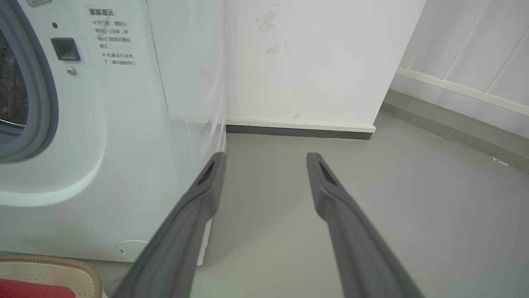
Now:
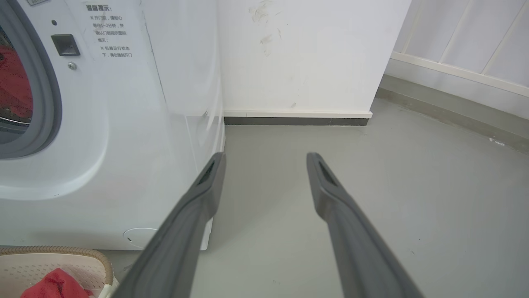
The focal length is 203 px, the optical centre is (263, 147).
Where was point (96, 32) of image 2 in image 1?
[99, 37]
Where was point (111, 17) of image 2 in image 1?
[115, 23]
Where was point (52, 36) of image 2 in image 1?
[51, 39]
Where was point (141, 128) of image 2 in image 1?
[140, 138]
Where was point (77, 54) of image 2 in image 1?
[78, 58]
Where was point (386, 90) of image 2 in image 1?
[390, 105]
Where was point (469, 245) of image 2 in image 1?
[474, 269]
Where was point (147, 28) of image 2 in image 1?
[153, 36]
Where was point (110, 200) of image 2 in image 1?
[104, 211]
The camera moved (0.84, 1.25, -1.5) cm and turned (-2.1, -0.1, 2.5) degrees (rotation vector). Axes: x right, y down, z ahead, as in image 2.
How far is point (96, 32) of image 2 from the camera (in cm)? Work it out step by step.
Match in image 1: (99, 37)
Lens distortion: too large to triangulate
Estimated depth ≈ 19.2 cm
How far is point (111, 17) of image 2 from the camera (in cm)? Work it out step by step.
Match in image 1: (115, 23)
Lens distortion: too large to triangulate
Estimated depth ≈ 18.5 cm
